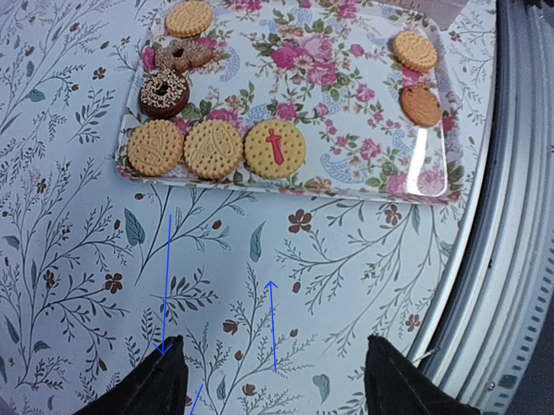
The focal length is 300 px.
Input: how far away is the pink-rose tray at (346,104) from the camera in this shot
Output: 24.0 cm.
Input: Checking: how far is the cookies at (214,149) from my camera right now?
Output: 22.1 cm.
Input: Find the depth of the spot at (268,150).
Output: 22.5 cm.
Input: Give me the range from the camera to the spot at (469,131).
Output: 24.4 cm.
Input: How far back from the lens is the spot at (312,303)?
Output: 21.7 cm.
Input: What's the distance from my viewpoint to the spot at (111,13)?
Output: 26.1 cm.
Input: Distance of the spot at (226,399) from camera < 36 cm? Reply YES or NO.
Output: YES.
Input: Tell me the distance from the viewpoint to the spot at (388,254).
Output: 22.4 cm.
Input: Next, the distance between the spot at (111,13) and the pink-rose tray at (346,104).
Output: 29.1 cm.
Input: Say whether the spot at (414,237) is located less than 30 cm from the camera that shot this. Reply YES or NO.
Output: YES.
